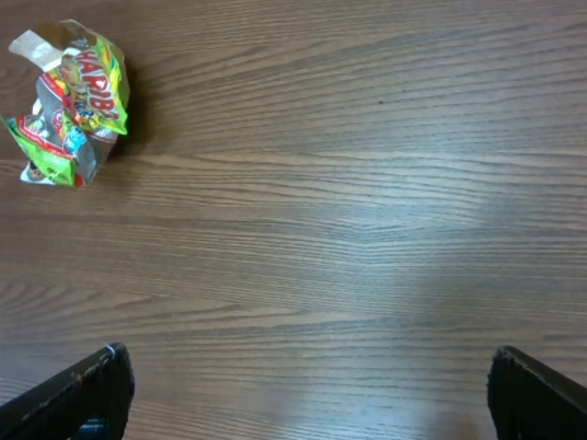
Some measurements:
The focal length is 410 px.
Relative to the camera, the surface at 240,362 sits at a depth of 446 millimeters.
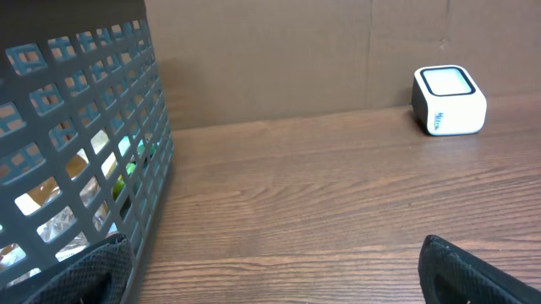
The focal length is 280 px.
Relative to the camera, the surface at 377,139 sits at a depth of 491 millimeters.
